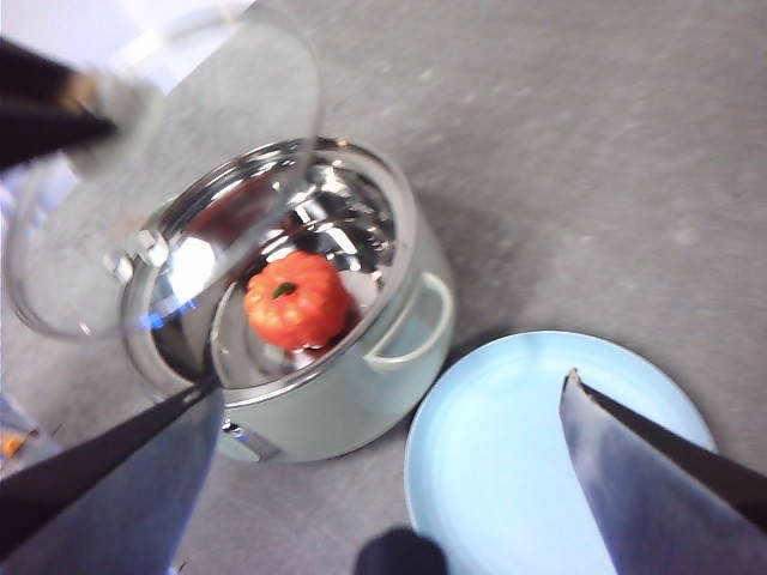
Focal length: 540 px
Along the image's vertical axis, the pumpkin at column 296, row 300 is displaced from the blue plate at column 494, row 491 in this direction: up.
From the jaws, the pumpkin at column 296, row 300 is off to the left as seen in the photo.
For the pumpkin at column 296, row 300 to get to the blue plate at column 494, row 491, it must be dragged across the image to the right.
